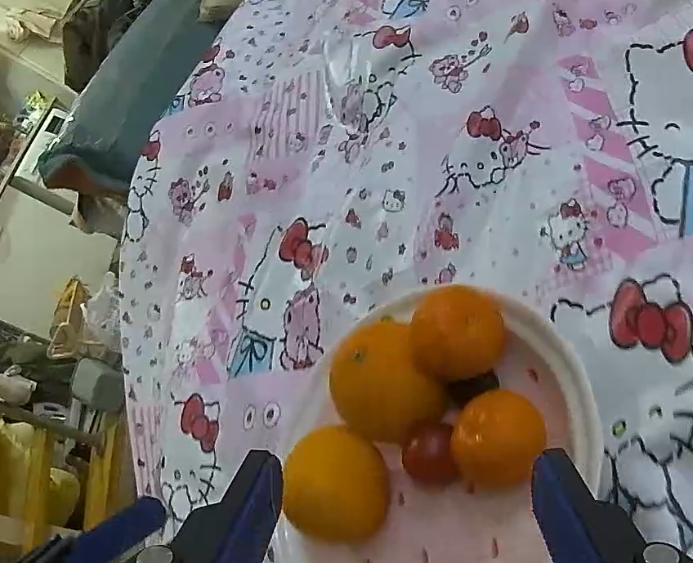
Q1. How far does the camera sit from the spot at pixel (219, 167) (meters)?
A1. 0.519m

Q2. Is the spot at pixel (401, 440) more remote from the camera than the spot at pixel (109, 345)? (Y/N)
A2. N

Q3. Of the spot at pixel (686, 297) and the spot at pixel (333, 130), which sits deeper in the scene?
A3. The spot at pixel (333, 130)

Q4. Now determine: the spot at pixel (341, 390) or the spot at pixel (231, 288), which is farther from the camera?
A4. The spot at pixel (231, 288)

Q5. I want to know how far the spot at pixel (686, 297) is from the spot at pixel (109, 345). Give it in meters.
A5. 2.129m

